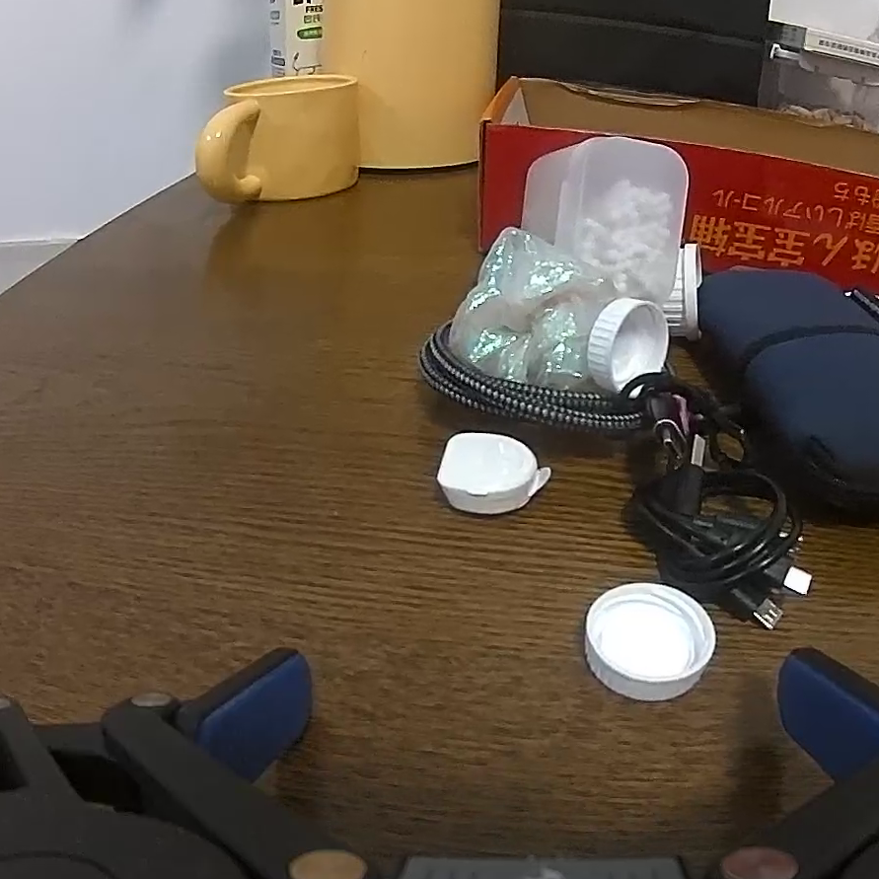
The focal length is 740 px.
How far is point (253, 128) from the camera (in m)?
0.416
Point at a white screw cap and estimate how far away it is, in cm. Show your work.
Position in the image: (650, 641)
Edges: (584, 635), (714, 649)
Size in the image = sqrt((714 - 584)^2 + (649 - 635)^2) = 131 px
Real size ≈ 3.0 cm
Distance from the camera = focal length * real size / size in the image = 740 * 3.0 / 131 = 16.9 cm
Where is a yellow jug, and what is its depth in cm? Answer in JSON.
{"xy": [413, 3], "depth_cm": 44.4}
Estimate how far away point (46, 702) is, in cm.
14.1
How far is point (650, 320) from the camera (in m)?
0.223
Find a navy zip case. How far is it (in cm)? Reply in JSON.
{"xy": [838, 398], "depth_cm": 21.7}
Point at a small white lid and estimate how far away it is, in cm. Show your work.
Position in the image: (487, 474)
Edges: (439, 468), (548, 482)
Size in the image = sqrt((548 - 439)^2 + (482 - 468)^2) = 110 px
Real size ≈ 3.1 cm
Distance from the camera = focal length * real size / size in the image = 740 * 3.1 / 110 = 20.9 cm
